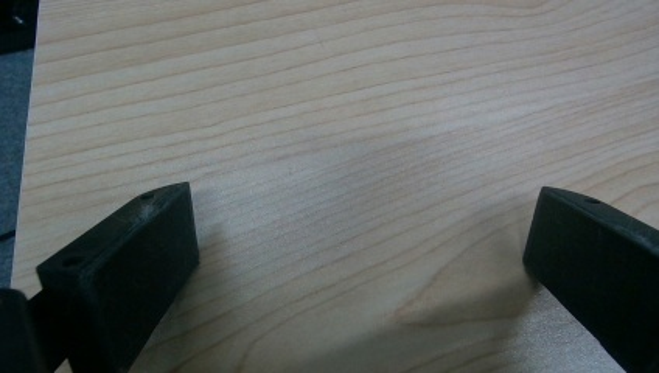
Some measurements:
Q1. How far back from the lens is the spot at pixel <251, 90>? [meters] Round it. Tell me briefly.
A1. The depth is 0.13 metres.

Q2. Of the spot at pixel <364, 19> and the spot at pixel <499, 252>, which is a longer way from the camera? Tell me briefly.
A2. The more distant is the spot at pixel <364, 19>.

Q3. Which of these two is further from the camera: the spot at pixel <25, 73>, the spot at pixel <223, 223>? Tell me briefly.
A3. Looks like the spot at pixel <25, 73>.

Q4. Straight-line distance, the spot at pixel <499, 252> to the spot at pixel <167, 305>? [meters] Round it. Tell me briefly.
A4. Looks like 0.09 metres.

